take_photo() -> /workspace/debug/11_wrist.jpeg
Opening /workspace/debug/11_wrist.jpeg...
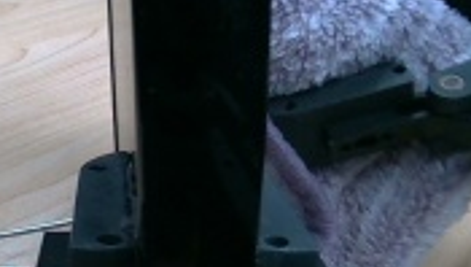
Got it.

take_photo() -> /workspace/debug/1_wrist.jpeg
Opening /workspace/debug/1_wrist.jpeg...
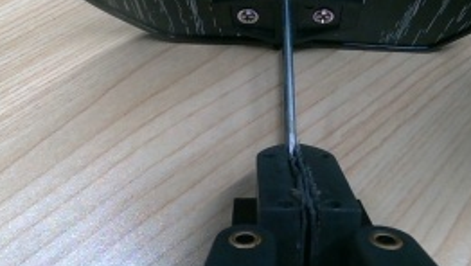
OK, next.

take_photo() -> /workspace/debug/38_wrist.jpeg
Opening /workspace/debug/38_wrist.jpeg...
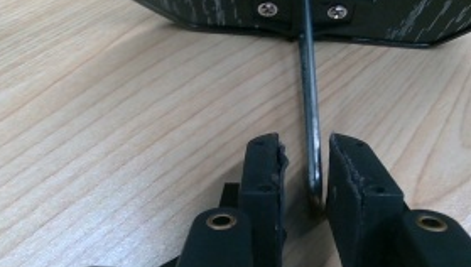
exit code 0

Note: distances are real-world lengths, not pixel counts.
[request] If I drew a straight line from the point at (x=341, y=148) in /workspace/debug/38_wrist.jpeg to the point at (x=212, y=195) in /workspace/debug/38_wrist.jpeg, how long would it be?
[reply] 0.044m
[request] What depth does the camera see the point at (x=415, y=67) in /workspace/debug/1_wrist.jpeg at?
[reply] I'd say 0.138m.
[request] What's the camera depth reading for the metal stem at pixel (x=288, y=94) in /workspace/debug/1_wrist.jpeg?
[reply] Somewhere near 0.121m.
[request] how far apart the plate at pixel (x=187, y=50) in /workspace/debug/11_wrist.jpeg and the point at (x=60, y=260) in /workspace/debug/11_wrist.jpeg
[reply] Close to 0.044m.
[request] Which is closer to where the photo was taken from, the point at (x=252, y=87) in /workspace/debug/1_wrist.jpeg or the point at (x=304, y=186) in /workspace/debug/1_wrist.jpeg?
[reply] The point at (x=304, y=186) in /workspace/debug/1_wrist.jpeg, I think.
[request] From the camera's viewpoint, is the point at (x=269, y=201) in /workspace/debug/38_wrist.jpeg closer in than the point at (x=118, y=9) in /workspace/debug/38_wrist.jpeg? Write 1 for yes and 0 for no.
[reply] 1
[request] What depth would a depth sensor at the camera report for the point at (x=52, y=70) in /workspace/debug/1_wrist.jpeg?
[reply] 0.147m.
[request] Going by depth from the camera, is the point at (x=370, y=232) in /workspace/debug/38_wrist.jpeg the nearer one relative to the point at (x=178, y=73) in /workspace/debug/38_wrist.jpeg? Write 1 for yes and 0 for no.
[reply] 1
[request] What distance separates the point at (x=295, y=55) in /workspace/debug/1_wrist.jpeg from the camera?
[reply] Depth: 0.145m.
